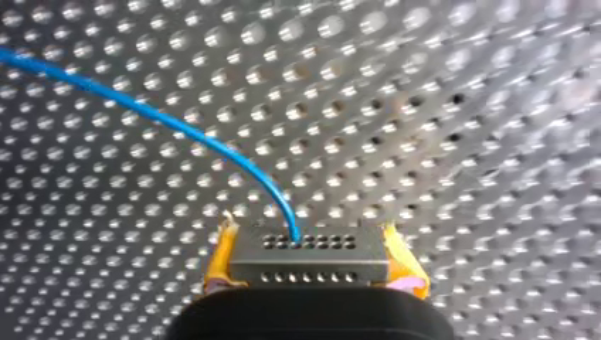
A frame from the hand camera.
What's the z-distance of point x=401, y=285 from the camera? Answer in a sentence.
It's roughly 4.5 in from the lens.
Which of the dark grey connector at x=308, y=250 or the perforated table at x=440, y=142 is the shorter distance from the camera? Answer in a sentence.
It's the dark grey connector.
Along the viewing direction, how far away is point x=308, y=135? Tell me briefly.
9.2 in from the camera.
